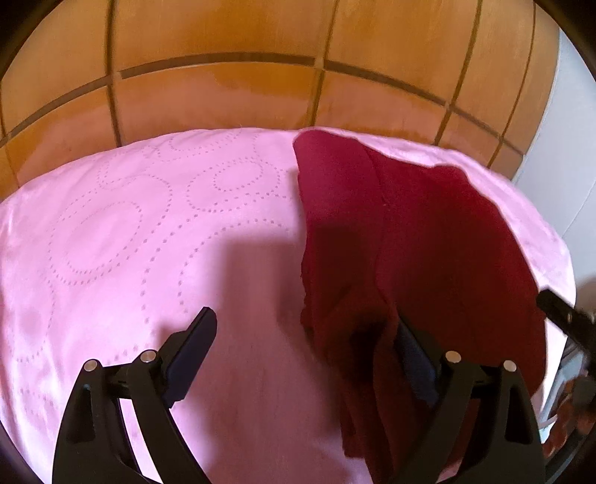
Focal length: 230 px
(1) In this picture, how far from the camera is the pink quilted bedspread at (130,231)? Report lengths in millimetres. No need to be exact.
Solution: 160 mm.
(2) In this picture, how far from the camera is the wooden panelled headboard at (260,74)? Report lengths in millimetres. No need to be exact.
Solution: 296 mm.
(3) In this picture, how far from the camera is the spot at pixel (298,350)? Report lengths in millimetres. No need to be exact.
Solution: 124 mm.
